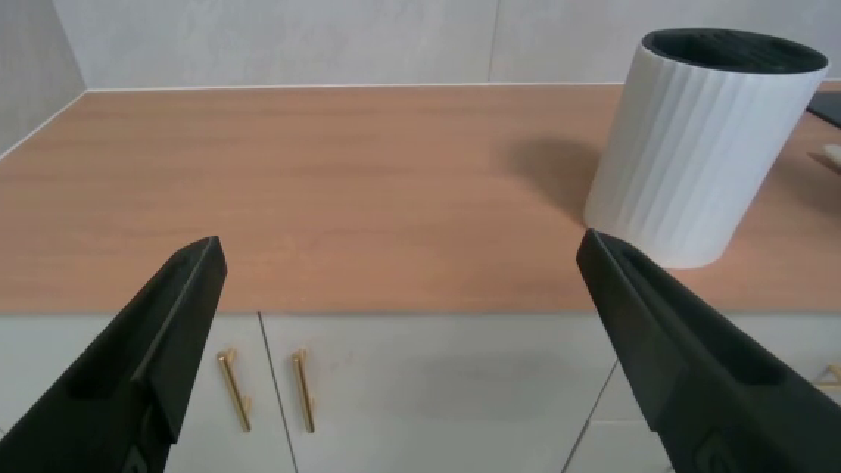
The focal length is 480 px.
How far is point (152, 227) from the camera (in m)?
0.56
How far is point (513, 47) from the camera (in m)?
0.89
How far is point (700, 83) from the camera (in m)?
0.39
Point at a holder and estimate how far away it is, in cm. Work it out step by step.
Position in the image: (701, 148)
Endpoints: (621, 95), (767, 173)
Apparent span = √((767 - 621)² + (173 - 95)²) = 166 px
Actual span ≈ 14.6 cm
Depth = focal length × actual span / apparent span = 480 × 14.6 / 166 = 42.2 cm
